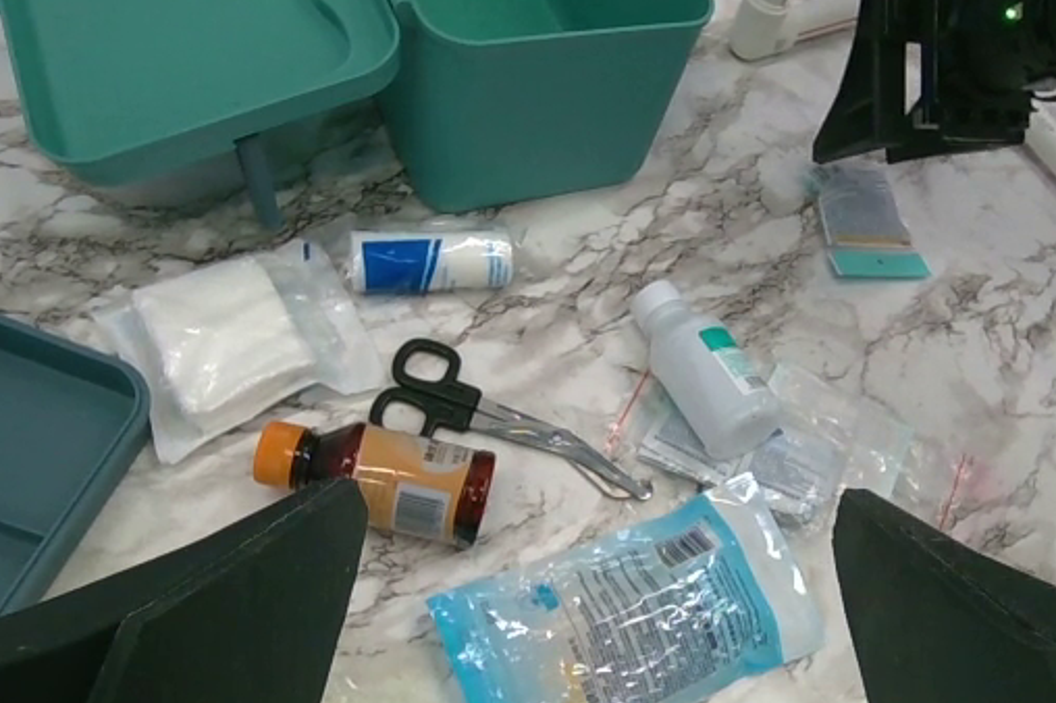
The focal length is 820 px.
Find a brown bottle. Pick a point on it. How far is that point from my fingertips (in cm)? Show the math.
Where the fingertips would meet: at (590, 510), depth ≈ 14.9 cm
Brown bottle: at (423, 485), depth ≈ 34.6 cm
Ahead = object depth − fingertip depth = 34.6 − 14.9 = 19.7 cm
Right of the fingertips ≈ -8.0 cm
Down from the fingertips ≈ 1.5 cm
Distance = √(ahead² + right² + down²) = √(19.7² + (-8.0)² + 1.5²) = 21.3 cm
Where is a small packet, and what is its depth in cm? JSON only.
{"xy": [589, 645], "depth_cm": 36.2}
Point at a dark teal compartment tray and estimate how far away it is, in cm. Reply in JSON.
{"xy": [48, 412], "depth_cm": 35.9}
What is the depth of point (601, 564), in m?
0.39
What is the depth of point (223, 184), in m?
0.44
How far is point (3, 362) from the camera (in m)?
0.36
